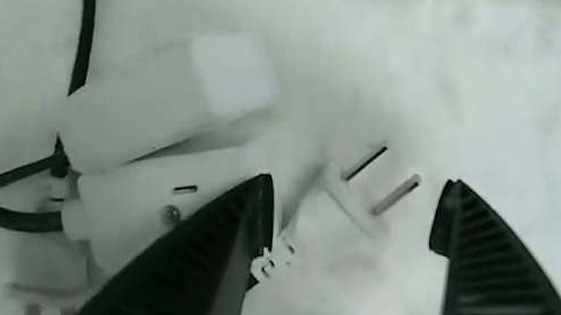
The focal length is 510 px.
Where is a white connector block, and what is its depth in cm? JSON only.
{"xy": [162, 107], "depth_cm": 13.0}
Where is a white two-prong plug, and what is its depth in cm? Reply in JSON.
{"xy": [338, 219], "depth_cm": 15.4}
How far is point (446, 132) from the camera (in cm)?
14.4
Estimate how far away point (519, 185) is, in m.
0.143
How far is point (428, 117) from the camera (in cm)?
14.5
